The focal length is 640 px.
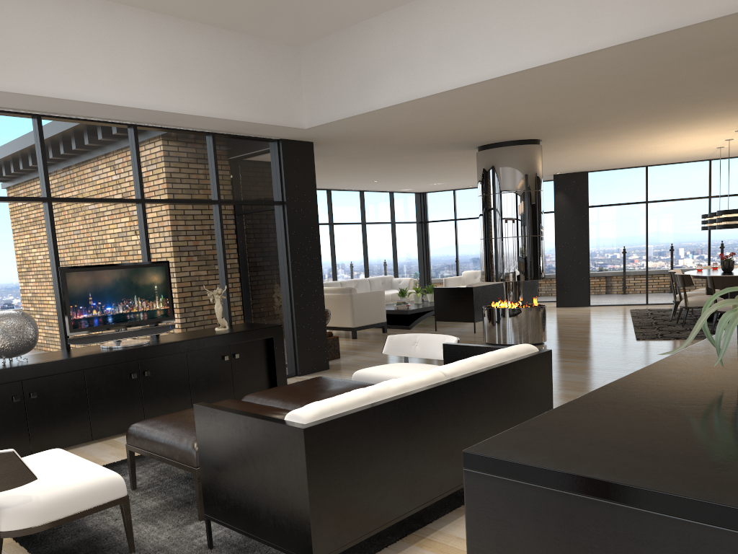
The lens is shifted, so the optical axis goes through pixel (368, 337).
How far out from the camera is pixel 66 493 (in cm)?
293

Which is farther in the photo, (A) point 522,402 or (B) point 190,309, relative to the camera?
(B) point 190,309

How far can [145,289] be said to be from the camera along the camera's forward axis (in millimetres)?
5684

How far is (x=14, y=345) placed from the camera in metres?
4.75

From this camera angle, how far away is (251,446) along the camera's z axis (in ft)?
9.06

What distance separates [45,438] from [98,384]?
1.86 ft

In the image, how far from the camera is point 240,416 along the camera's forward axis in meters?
2.79

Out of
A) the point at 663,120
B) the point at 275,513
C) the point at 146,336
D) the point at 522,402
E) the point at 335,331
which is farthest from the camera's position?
the point at 335,331

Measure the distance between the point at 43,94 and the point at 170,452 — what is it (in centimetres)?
309

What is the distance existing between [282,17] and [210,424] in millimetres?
4587

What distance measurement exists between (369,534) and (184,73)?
4619 millimetres

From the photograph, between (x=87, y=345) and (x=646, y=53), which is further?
(x=87, y=345)

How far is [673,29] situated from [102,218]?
4850 millimetres

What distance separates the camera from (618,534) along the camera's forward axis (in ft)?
3.05

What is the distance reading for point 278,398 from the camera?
4.37 meters

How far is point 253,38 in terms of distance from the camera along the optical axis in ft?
20.3

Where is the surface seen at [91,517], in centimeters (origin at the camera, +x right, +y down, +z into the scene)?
(-158, 103, 364)

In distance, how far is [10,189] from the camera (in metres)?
5.29

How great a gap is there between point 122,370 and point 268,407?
6.34 feet

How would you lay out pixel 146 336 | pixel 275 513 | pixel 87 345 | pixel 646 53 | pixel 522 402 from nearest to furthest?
pixel 275 513
pixel 522 402
pixel 646 53
pixel 87 345
pixel 146 336

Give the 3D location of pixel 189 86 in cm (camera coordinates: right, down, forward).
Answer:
(-161, -226, 572)

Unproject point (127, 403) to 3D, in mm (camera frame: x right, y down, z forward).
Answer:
(-2042, 555, 5388)

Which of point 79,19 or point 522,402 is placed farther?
point 79,19
